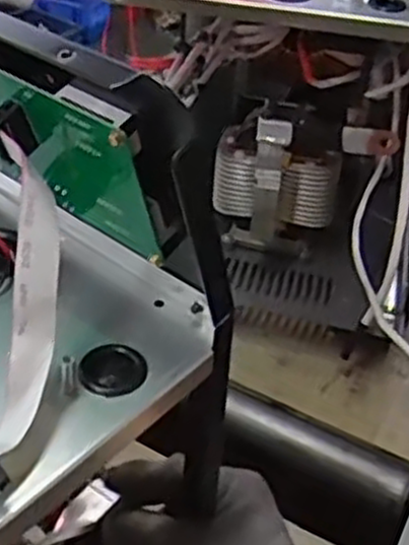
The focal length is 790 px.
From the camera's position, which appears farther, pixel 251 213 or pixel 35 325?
pixel 251 213

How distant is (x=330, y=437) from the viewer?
0.75 metres

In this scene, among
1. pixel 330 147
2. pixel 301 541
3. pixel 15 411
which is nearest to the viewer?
pixel 15 411

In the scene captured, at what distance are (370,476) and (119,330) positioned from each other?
0.41 metres

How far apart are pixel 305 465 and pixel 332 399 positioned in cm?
6.5

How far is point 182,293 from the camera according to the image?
1.271 feet

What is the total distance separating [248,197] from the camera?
0.81 metres

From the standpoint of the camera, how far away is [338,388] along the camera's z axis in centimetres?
77.5

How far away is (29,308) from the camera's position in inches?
12.31

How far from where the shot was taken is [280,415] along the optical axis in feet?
2.51

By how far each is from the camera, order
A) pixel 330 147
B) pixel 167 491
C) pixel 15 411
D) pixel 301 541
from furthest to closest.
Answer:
pixel 330 147 > pixel 301 541 > pixel 167 491 > pixel 15 411

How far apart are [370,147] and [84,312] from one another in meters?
0.37

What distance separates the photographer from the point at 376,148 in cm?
68.9

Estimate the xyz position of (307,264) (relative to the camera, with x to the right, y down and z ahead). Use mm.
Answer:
(107, -9, 832)

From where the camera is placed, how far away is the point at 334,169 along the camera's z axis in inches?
30.47

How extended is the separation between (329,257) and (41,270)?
562mm

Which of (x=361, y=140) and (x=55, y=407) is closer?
(x=55, y=407)

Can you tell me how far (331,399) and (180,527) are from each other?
0.35 metres

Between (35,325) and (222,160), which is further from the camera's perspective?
(222,160)

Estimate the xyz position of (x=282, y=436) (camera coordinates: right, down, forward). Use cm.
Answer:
(7.2, 15.2, 75.9)

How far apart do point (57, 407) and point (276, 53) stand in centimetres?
53.8

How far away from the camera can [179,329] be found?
38.6cm

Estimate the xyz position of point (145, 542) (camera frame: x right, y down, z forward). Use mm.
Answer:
(-33, 149, 455)
